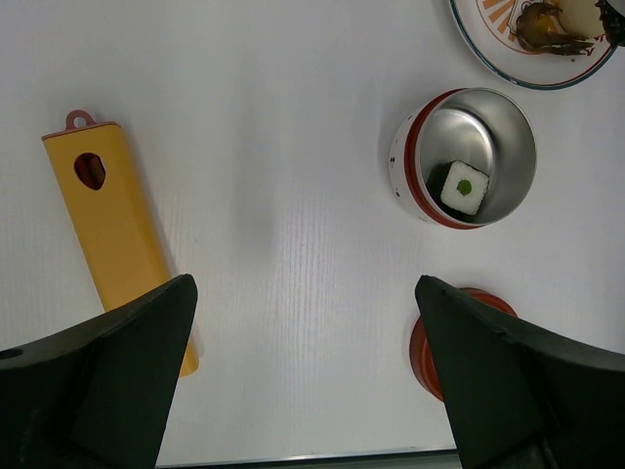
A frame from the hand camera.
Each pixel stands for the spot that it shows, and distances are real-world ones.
- range the spot at pixel x=475, y=423 to the spot at pixel x=451, y=56: 0.338 m
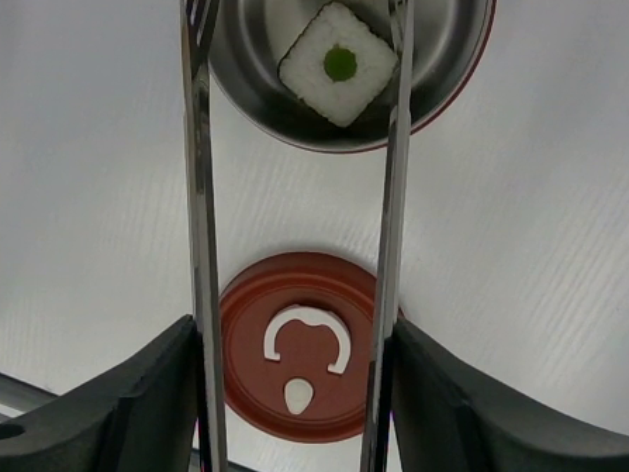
- range the spot at pixel x=456, y=186 to the spot at pixel x=142, y=343: 0.204 m
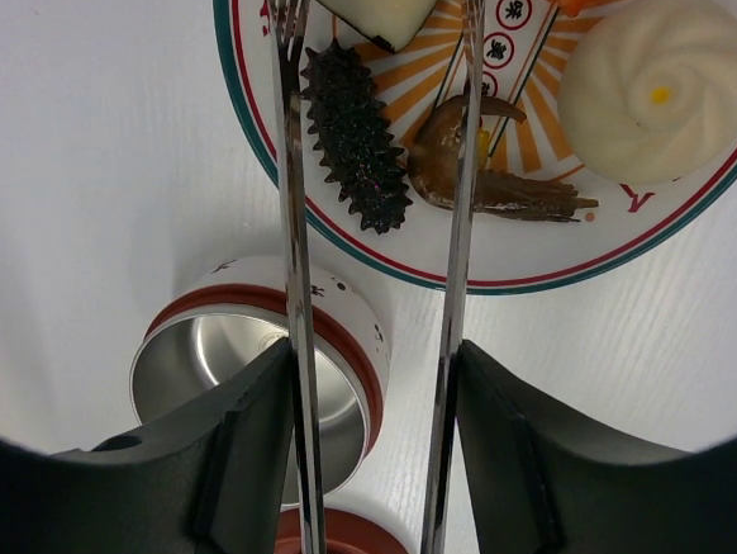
- range the spot at pixel x=508, y=118 to the spot at pixel x=602, y=213: 0.053 m
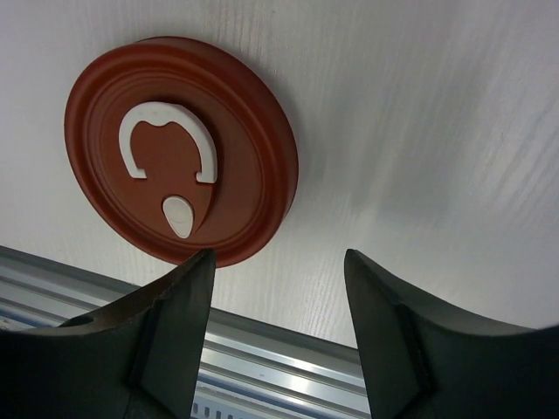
- range the spot at pixel x=287, y=221 to the spot at pixel x=296, y=304: 0.060 m
